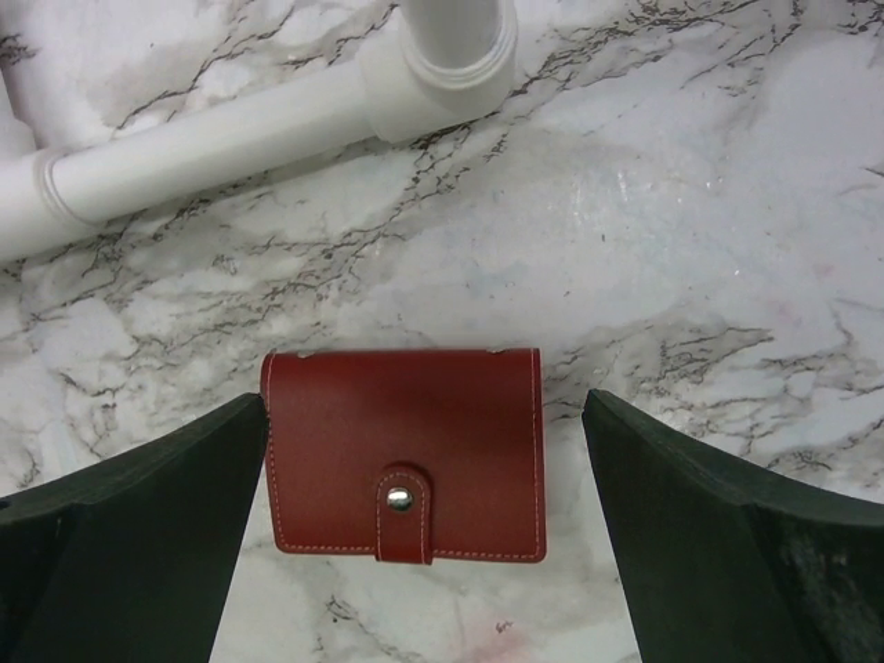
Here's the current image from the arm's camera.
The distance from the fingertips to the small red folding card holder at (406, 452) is 5.2cm.
